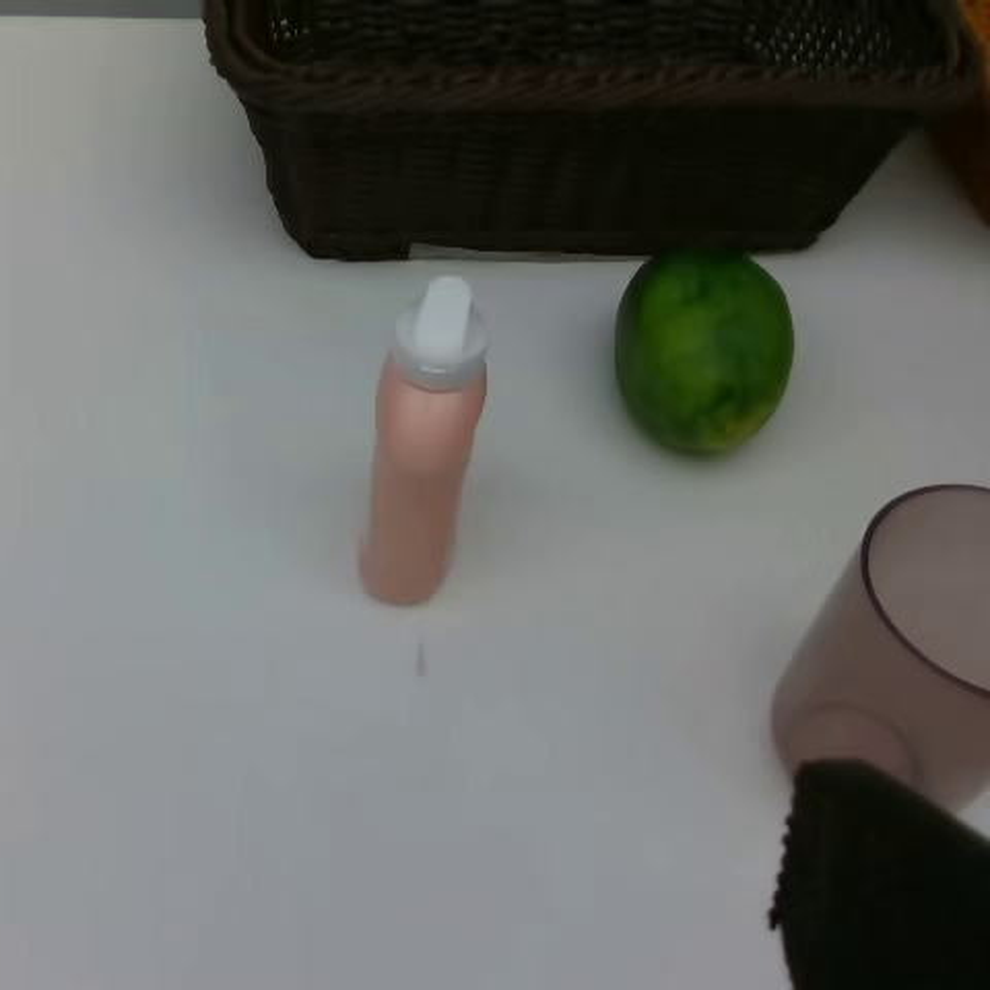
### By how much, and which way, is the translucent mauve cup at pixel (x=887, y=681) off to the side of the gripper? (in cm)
It's 14 centimetres right.

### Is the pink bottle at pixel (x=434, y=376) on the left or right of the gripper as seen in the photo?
right

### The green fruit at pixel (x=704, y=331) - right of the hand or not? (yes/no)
Yes.

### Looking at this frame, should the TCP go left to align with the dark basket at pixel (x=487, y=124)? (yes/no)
No.

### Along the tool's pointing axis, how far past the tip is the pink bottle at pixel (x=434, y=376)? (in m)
That'd be 0.23 metres.

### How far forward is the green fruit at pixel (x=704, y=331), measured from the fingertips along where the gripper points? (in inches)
Approximately 13 inches.

